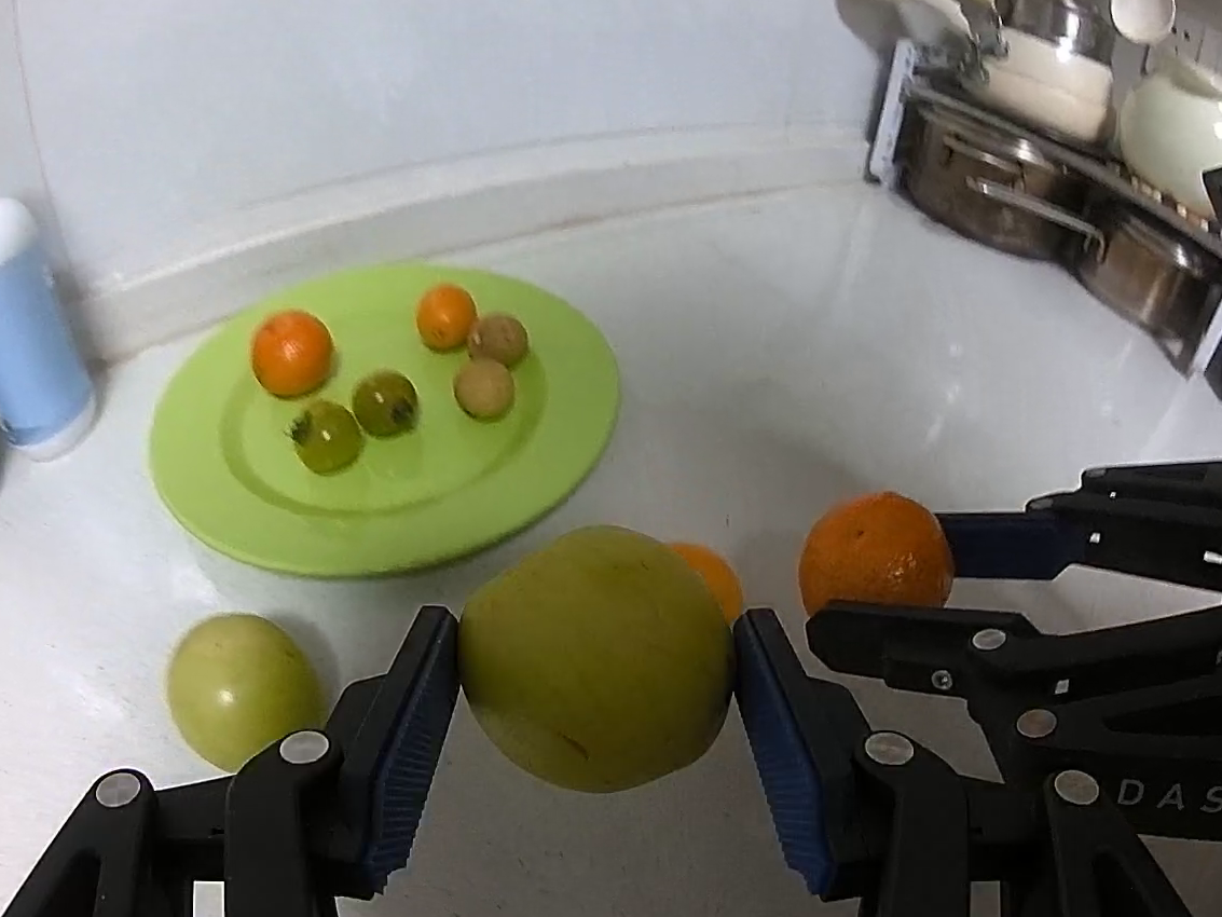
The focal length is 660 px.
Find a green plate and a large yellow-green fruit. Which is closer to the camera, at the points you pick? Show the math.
Green plate: pixel (426, 496), depth ≈ 25.9 cm
Large yellow-green fruit: pixel (600, 653), depth ≈ 9.8 cm
Compare the depths: 9.8 < 25.9
Closer to the camera: large yellow-green fruit
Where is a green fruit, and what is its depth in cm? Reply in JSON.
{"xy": [239, 687], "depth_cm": 15.4}
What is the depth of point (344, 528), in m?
0.233
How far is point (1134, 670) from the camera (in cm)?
8.4
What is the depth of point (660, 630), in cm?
10.2
